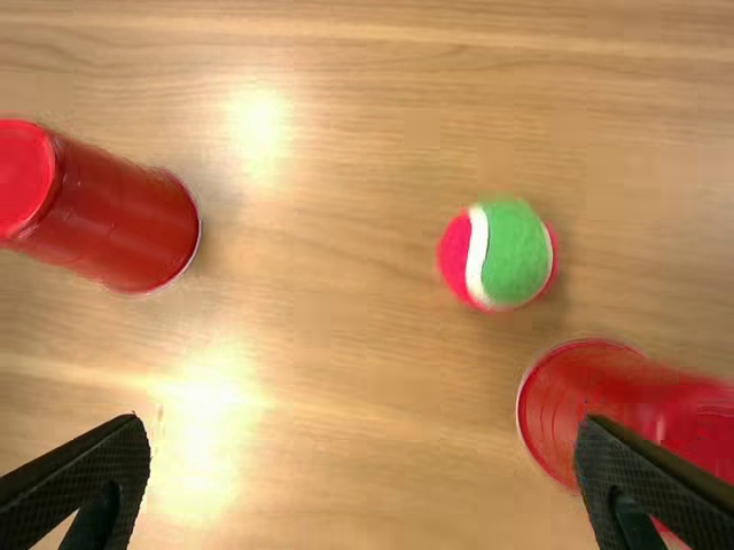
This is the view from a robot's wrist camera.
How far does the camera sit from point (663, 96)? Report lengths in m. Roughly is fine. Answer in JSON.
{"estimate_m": 0.30}

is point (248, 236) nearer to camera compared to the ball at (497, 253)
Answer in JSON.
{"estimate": false}

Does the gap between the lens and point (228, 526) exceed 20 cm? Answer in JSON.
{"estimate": true}

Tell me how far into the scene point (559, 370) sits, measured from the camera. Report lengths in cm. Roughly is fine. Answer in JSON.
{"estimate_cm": 25}

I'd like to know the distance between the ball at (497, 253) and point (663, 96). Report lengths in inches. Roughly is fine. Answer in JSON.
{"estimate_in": 7}

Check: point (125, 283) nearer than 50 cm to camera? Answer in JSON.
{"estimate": true}

